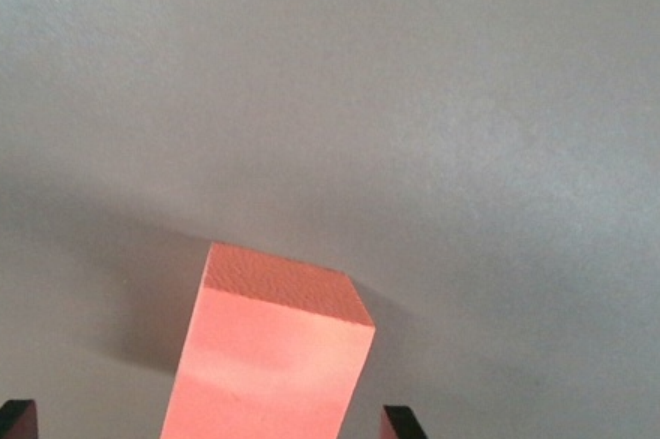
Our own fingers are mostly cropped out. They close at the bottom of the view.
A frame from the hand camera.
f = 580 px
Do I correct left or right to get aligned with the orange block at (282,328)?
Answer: right
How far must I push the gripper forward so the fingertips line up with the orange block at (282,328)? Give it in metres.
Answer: approximately 0.031 m
